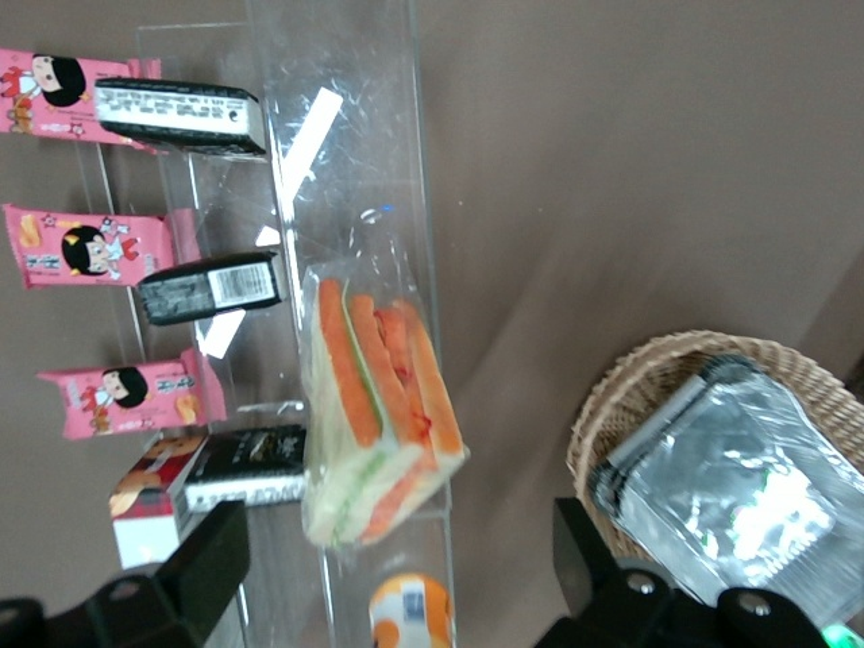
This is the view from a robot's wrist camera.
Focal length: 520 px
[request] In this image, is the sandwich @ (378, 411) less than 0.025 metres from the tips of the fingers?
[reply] No.
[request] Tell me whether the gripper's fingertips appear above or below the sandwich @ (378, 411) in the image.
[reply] Below.
